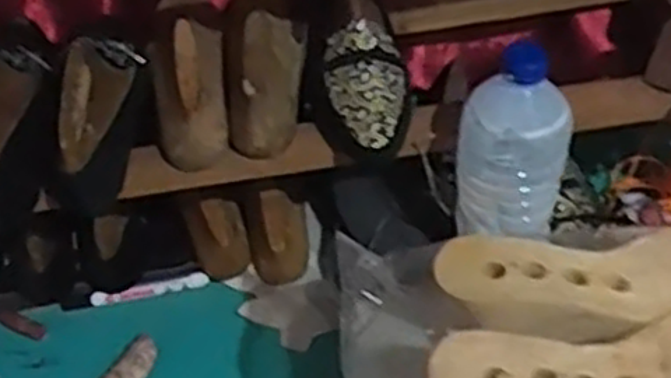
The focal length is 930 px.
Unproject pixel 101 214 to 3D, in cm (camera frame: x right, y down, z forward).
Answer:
(-23.3, 2.6, 92.3)

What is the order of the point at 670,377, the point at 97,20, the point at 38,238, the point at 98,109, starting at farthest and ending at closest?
the point at 97,20 → the point at 38,238 → the point at 98,109 → the point at 670,377

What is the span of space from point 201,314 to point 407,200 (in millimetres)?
236

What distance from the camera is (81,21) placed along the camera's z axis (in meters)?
0.969

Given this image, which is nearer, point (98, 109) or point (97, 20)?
point (98, 109)

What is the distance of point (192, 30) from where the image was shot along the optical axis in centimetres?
79.7

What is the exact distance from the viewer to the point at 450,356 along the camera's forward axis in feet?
1.947

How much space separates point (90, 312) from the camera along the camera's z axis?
0.934 meters

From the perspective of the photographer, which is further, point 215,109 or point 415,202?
point 415,202

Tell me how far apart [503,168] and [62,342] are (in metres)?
0.469

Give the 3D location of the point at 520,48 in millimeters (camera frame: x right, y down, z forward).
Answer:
(141, -107, 714)

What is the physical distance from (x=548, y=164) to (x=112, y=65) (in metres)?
0.377

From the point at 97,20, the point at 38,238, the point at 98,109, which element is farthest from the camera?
the point at 97,20

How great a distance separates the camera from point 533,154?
736 mm

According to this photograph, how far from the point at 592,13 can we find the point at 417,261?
17.27 inches

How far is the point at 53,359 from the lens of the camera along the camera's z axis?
906 mm

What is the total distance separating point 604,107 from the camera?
0.844m

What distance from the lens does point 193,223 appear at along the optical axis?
0.920 metres

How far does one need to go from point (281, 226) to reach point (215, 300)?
0.100 m

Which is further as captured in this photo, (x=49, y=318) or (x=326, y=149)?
(x=49, y=318)

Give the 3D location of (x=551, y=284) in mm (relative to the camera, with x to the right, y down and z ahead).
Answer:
(148, 66, 650)

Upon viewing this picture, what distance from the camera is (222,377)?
2.917ft

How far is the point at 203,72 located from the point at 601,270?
35.6 cm
